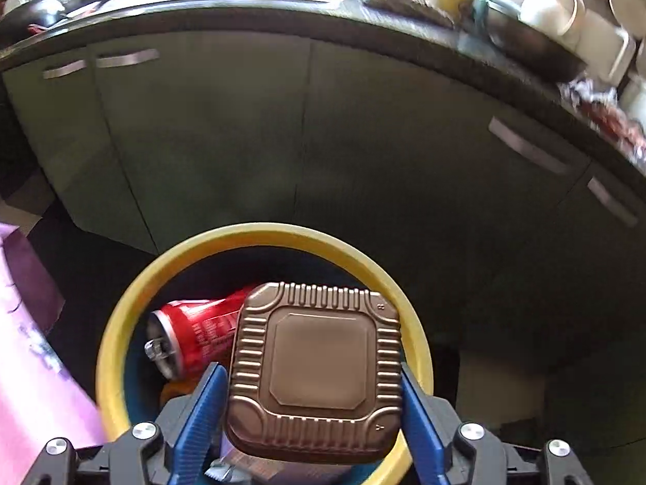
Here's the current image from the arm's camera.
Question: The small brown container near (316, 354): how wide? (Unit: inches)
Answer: approx. 2.2in

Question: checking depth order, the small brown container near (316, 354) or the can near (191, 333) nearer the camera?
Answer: the small brown container

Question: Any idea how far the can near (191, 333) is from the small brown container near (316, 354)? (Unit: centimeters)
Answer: approx. 13.6cm

